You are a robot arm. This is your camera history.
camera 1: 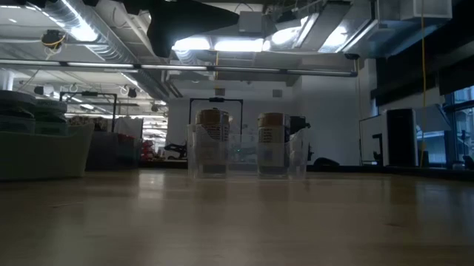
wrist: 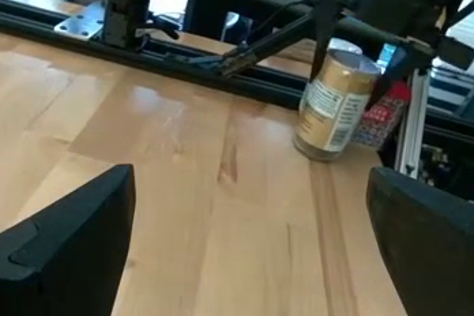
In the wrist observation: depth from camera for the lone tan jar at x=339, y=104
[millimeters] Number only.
456
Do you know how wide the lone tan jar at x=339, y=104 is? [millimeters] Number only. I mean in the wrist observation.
64
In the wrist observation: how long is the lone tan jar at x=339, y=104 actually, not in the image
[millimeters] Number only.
121
